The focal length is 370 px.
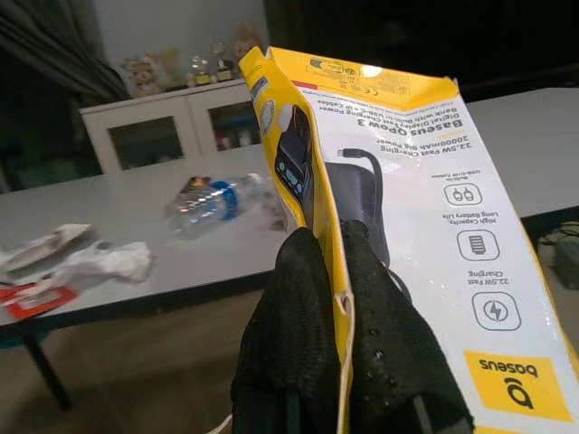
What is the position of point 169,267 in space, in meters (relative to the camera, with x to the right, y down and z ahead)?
(-0.131, 0.055, 0.396)

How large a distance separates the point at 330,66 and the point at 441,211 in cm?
9.4

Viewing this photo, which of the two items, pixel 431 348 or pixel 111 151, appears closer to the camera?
pixel 431 348

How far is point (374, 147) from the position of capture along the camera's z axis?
0.15 metres

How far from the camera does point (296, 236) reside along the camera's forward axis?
0.09 m

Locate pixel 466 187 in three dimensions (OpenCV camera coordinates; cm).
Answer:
(6.5, -1.1, 13.5)

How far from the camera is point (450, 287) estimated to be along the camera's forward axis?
111 millimetres

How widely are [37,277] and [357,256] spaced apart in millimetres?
434

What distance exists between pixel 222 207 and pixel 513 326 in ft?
1.36

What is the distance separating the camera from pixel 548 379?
0.09m

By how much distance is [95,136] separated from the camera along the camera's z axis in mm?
1318

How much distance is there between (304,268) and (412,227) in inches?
2.72

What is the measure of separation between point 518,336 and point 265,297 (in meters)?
0.07

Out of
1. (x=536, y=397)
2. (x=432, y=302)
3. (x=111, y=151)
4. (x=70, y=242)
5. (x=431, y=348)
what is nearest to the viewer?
(x=431, y=348)

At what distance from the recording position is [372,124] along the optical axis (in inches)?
6.31

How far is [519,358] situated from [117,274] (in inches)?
14.87

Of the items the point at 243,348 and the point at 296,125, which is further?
the point at 296,125

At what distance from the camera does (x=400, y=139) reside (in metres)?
0.16

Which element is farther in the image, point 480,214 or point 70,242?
point 70,242

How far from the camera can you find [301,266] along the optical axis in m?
0.07

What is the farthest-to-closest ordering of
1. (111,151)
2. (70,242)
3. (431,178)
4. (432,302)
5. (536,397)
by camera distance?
(111,151), (70,242), (431,178), (432,302), (536,397)

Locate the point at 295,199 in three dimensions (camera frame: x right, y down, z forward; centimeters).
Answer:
(0.1, -0.6, 12.5)

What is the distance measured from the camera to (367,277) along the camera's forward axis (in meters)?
0.07
